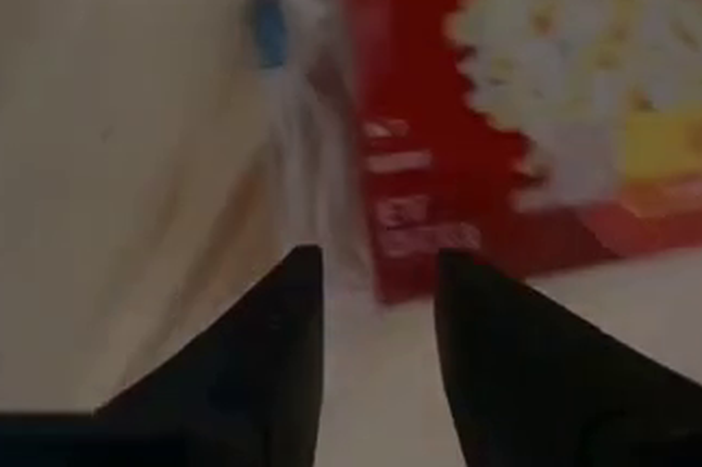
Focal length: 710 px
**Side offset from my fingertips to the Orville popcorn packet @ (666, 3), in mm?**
53 to the right

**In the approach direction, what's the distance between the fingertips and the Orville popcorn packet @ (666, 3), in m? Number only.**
0.035

